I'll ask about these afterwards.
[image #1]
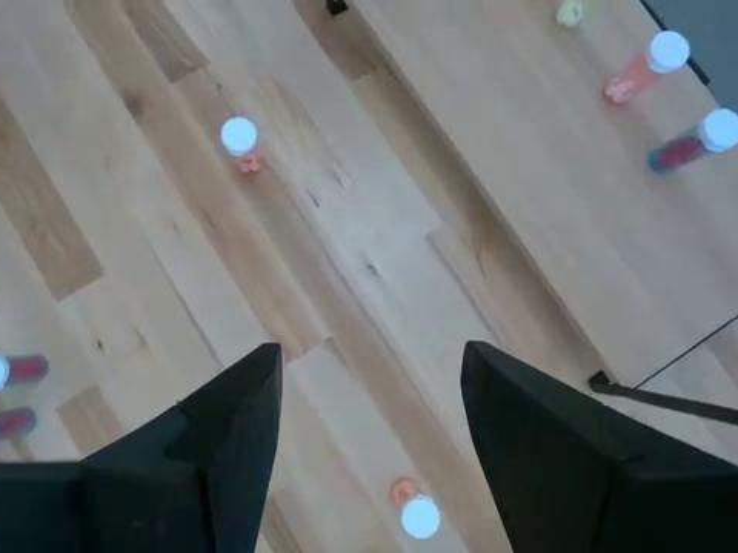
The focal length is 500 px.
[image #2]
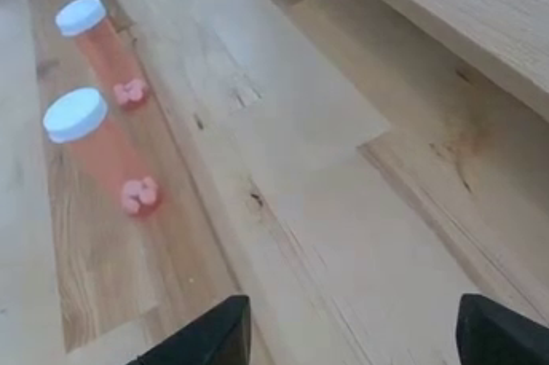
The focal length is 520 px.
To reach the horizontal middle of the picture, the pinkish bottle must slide right.
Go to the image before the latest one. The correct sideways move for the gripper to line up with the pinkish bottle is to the right.
